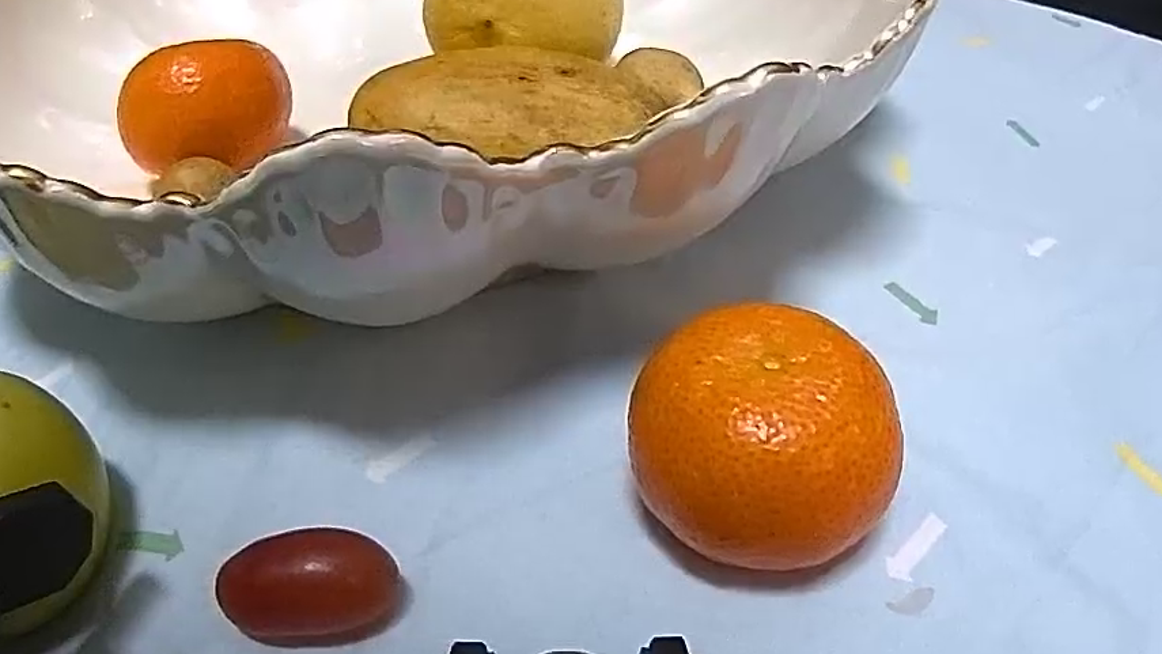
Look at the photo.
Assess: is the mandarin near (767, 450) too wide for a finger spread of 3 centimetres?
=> Yes
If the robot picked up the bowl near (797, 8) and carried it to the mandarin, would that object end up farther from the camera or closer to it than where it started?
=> Closer
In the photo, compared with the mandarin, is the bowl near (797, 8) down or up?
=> Up
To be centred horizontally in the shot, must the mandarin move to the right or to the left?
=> Left
